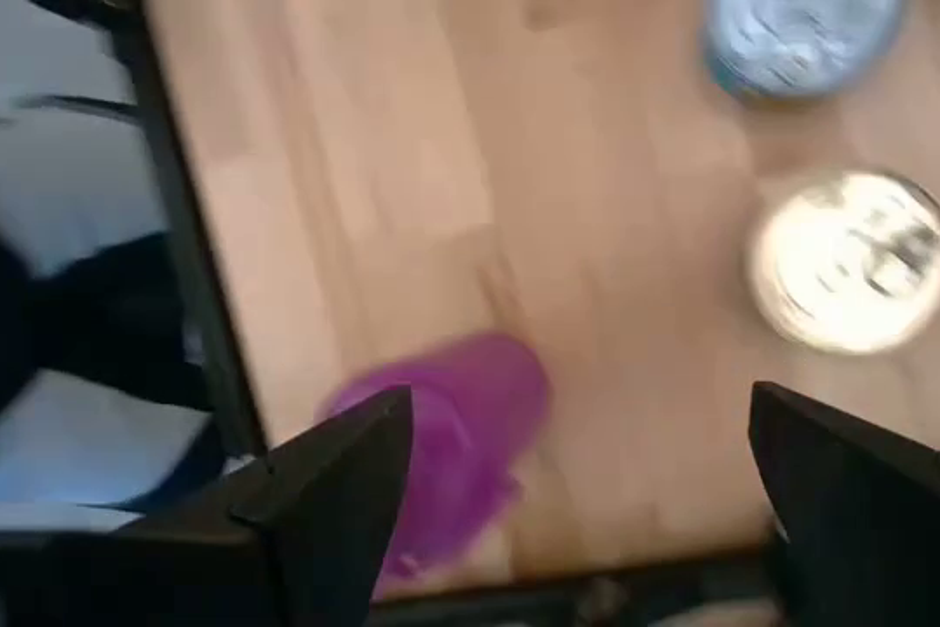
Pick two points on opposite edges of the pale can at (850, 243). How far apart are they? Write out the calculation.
Real size ≈ 8.1 cm
Edge pixels: (850, 171), (850, 354)
Size in the image = 354 − 171 = 183 px
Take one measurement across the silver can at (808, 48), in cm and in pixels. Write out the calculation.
Real size ≈ 7.7 cm
Edge pixels: (711, 48), (886, 48)
Size in the image = 886 − 711 = 175 px
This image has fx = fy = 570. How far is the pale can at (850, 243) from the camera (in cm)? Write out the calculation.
Distance from the camera = focal length × real size / size in the image = 570 × 8.1 / 183 = 25.2 cm
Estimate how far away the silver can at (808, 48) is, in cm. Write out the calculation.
Distance from the camera = focal length × real size / size in the image = 570 × 7.7 / 175 = 25.1 cm
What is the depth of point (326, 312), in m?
0.352
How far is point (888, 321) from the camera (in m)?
0.249
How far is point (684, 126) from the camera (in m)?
0.300
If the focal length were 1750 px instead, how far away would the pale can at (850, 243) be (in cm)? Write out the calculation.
Distance from the camera = focal length × real size / size in the image = 1750 × 8.1 / 183 = 77.5 cm
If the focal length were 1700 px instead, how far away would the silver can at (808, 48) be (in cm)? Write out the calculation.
Distance from the camera = focal length × real size / size in the image = 1700 × 7.7 / 175 = 74.8 cm
